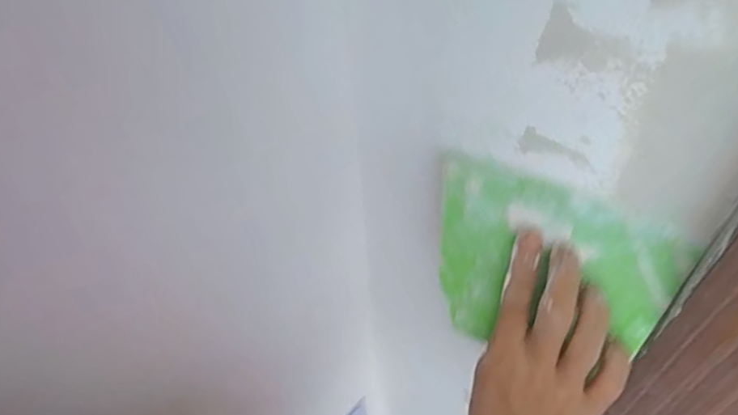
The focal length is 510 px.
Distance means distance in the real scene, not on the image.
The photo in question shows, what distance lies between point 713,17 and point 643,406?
0.947 ft

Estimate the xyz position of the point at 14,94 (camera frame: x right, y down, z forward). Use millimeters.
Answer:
(-213, -68, 305)

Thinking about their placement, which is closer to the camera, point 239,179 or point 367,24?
point 367,24

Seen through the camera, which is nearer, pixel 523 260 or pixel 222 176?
pixel 523 260

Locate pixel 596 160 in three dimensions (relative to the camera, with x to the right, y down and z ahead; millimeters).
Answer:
(142, -29, 321)

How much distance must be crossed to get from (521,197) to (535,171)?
2.2 centimetres

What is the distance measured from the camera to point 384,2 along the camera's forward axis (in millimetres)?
424

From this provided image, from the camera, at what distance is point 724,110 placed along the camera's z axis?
0.253 m

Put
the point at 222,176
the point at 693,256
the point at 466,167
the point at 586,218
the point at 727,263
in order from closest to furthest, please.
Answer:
the point at 727,263 < the point at 693,256 < the point at 586,218 < the point at 466,167 < the point at 222,176

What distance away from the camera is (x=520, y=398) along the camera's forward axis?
34.8cm

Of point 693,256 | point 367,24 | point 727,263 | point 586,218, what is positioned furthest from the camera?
point 367,24

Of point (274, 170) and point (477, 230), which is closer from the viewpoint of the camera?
point (477, 230)

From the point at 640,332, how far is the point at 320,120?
323 mm

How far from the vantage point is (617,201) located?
1.067 feet

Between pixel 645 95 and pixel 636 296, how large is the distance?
0.447ft

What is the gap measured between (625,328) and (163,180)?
0.388 metres

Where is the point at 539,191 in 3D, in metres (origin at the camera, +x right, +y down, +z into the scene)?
(0.119, -0.011, 0.358)

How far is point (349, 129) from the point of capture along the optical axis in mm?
516

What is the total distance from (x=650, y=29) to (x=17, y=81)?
1.140 feet

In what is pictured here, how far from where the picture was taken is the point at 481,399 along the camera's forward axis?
1.202ft

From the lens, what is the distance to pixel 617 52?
10.63 inches

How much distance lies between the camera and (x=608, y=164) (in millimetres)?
317

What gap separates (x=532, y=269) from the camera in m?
0.351
